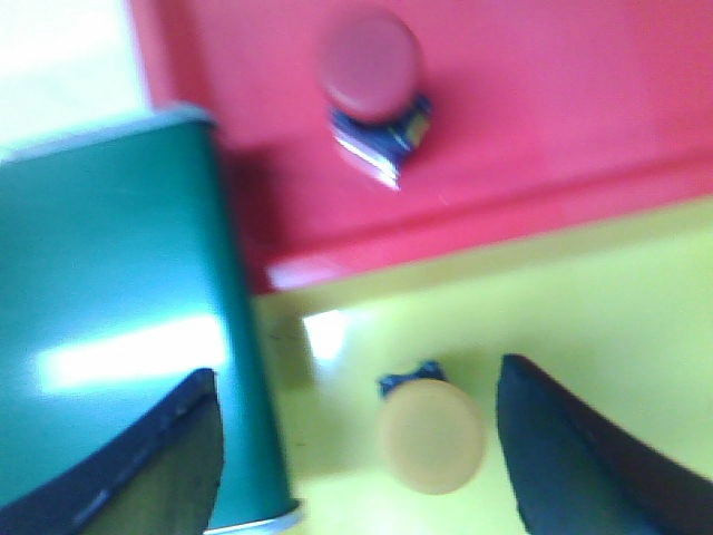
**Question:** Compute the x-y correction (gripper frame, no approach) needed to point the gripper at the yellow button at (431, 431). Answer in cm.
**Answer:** Go 2.4 cm to the right and 5.3 cm down.

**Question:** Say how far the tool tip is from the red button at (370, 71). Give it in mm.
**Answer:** I estimate 123 mm.

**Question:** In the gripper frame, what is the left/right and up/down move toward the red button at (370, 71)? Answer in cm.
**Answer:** The in-plane displacement from the gripper axis to the red button at (370, 71) amounts to 0.2 cm to the right and 6.3 cm up.

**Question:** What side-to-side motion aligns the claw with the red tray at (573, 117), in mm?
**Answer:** Something like 102 mm to the right.

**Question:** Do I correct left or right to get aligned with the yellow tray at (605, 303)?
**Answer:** Looks like right.

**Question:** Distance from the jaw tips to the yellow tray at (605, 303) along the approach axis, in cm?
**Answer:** Looks like 14.0 cm.

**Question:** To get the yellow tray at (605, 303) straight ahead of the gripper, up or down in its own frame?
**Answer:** To aim directly at the yellow tray at (605, 303), the end effector must shift, in its own frame, down.

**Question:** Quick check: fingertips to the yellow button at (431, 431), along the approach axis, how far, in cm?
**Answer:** About 5.8 cm.

